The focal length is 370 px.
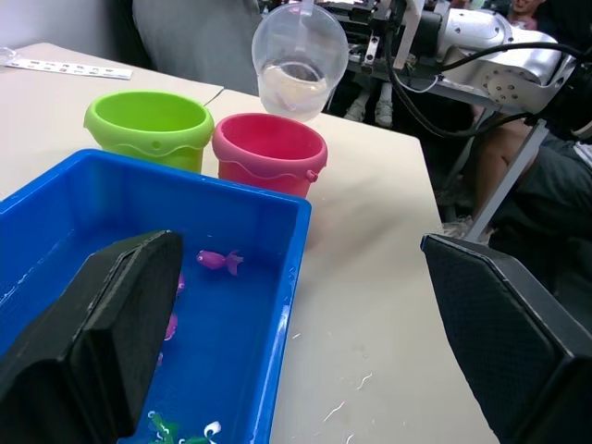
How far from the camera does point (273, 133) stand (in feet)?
1.319

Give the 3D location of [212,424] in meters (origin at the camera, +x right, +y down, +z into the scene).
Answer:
(-0.046, 0.112, 0.201)

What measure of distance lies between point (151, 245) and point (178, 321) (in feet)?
0.628

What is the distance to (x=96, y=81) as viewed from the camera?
24.31 inches

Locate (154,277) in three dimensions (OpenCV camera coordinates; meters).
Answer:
(-0.030, 0.012, 0.077)

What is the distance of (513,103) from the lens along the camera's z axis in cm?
34.2

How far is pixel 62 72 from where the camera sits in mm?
619

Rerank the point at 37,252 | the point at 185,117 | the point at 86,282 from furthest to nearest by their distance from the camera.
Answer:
the point at 185,117 > the point at 37,252 > the point at 86,282

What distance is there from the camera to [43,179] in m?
0.254

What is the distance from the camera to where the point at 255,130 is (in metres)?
0.397

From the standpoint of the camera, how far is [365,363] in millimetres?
266

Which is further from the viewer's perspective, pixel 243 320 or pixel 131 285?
pixel 243 320

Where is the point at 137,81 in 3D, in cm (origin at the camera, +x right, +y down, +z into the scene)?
(-27.8, -24.8, 64.0)

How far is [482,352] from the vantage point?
0.072m

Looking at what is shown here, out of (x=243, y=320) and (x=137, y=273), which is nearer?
(x=137, y=273)

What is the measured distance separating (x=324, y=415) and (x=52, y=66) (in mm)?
697

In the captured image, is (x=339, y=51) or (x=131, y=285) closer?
(x=131, y=285)

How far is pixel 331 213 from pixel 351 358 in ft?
0.635

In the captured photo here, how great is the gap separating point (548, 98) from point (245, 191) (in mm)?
283

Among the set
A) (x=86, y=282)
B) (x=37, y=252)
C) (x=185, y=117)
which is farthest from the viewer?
(x=185, y=117)

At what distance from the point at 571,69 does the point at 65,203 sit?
0.429 metres

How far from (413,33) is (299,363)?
0.287 meters

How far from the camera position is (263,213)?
0.957ft
